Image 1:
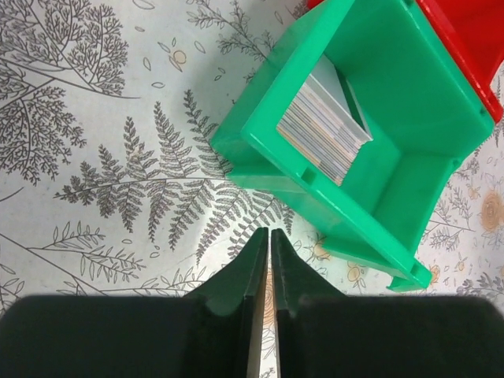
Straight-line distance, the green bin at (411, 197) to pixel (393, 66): 0.100 meters.
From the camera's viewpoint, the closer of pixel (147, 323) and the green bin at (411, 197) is pixel (147, 323).
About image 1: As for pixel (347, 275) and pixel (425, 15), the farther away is pixel (347, 275).
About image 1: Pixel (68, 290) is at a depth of 0.176 meters.
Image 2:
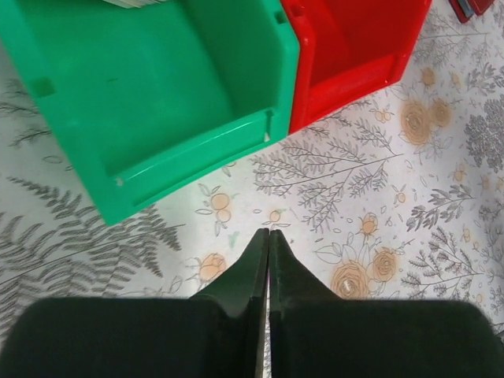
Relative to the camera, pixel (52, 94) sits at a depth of 0.129 meters.
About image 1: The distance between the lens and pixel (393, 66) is 0.208 meters.
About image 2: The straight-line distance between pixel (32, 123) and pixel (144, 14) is 0.096 meters.
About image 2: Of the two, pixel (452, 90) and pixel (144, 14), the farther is pixel (452, 90).
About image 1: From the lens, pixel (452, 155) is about 0.247 meters away.
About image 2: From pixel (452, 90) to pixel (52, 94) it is 0.369 meters.
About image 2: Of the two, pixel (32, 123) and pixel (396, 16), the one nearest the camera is pixel (32, 123).
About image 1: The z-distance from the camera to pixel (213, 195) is 0.209 meters.
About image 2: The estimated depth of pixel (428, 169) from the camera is 0.321 meters.
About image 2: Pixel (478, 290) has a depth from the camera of 0.334 meters.
